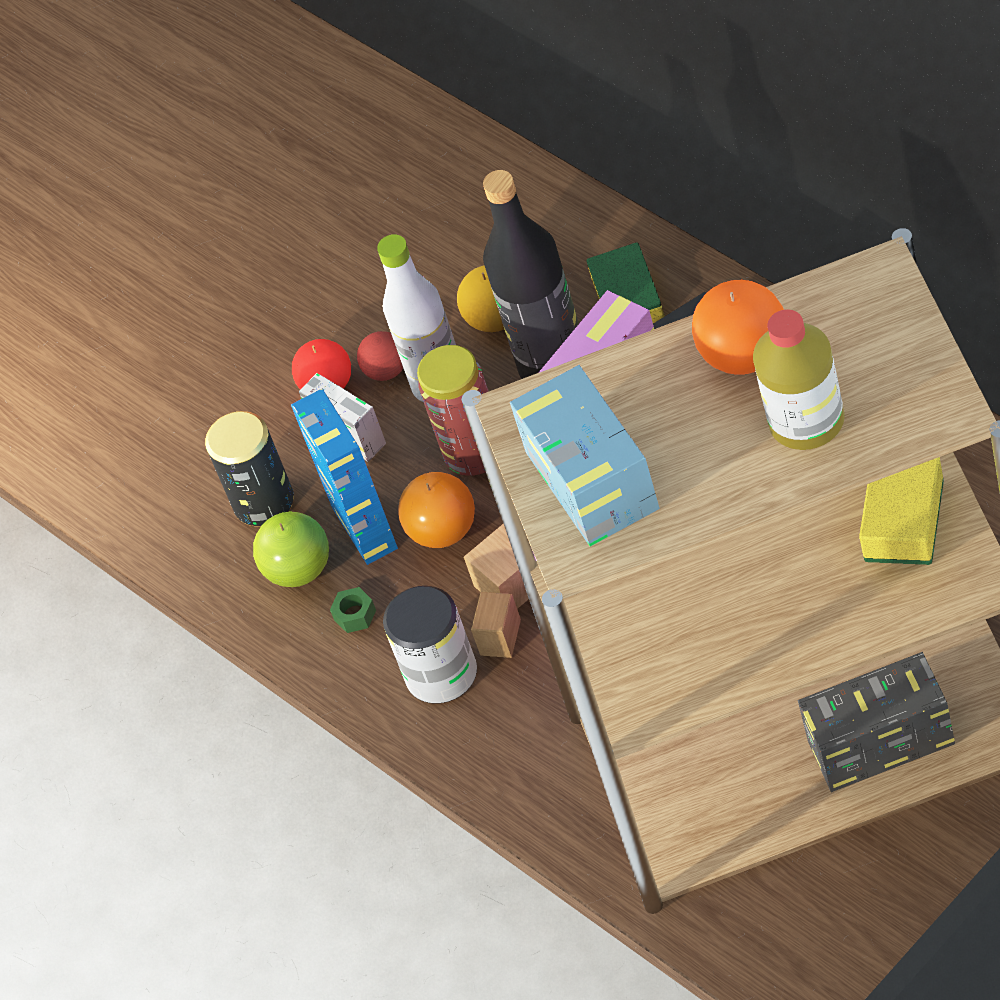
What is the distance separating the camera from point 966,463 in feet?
12.979

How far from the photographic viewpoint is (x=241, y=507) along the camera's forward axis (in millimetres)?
4056

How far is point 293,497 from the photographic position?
4.090m

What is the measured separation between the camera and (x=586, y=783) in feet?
12.550

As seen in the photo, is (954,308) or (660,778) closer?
(660,778)

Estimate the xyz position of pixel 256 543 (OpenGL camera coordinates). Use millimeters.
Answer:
(-249, -44, -3997)

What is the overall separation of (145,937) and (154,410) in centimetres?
72.2

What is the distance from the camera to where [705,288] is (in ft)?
13.617

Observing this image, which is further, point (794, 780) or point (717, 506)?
point (794, 780)

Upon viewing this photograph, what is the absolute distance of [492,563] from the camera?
3.931m

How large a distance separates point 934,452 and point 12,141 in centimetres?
152.5

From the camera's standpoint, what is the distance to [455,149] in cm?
433.2

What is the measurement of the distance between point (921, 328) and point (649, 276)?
777 millimetres

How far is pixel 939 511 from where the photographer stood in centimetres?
360.0

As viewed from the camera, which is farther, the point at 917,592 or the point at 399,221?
the point at 399,221

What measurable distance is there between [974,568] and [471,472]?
0.686 m

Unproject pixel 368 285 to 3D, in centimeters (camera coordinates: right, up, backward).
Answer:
(-14.3, 23.3, -424.3)

